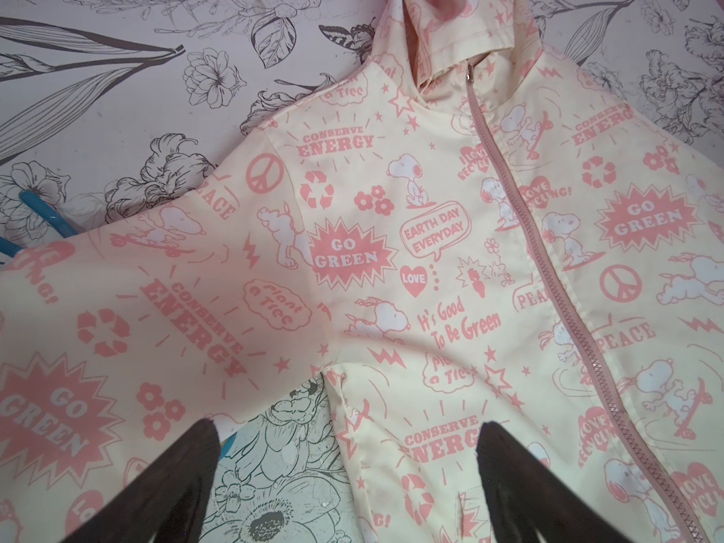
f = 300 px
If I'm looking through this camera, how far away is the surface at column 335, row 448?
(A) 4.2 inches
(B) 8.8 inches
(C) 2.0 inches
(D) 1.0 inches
(B)
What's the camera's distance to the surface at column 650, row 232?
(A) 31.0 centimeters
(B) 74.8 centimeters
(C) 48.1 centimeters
(A)
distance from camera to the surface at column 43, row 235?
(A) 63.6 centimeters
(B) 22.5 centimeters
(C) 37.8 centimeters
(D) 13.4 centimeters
(B)
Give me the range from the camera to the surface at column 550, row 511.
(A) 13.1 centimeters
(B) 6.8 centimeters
(B)
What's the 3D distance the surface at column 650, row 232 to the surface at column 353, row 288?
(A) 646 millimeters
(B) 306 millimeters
(B)
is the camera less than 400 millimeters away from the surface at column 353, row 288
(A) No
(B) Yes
(B)
